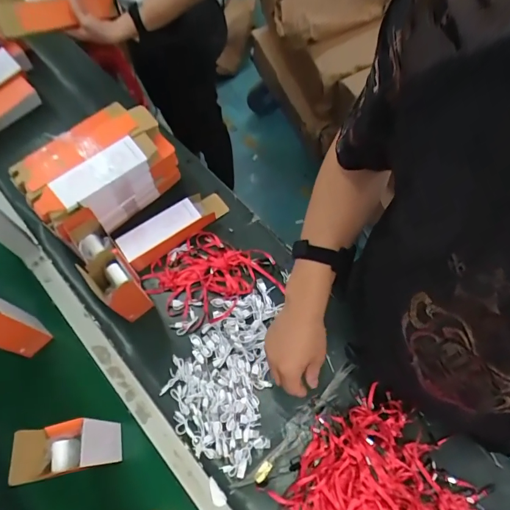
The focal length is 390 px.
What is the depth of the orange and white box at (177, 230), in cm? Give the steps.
Opposite edges: (123, 256), (220, 197)
True size ≈ 24.4 cm
Size in the image = √((220 − 123)² + (256 − 197)²) = 114 px
Depth = focal length × true size / size in the image = 390 × 24.4 / 114 = 83.5 cm
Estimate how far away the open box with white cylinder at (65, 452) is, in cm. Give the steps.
Opposite edges: (10, 459), (121, 436)
True size ≈ 17.3 cm
Size in the image = √((121 − 10)² + (459 − 436)²) = 113 px
Depth = focal length × true size / size in the image = 390 × 17.3 / 113 = 59.7 cm
